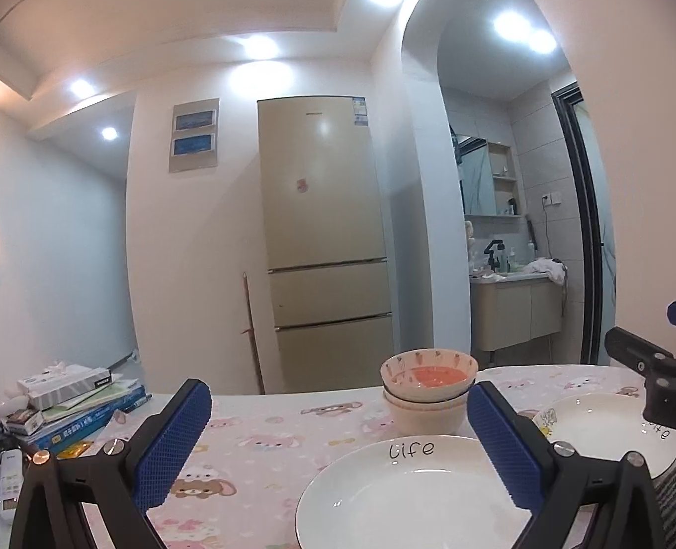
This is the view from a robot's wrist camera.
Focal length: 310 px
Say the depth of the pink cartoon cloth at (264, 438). 1.2 ft
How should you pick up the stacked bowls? I should grip the stack gently but firmly from its sides and keep it level so the bowls don't slip or chip.
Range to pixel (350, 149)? 4.3 ft
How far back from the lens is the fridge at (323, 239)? 4.2 ft
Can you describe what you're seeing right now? I see a table with a pink cartoon-patterned cover holding stacked bowls, white plates and a pile of boxes and papers, with a tall fridge against the wall and a washroom sink through an archway.
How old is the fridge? I can't tell its age just by looking at it.
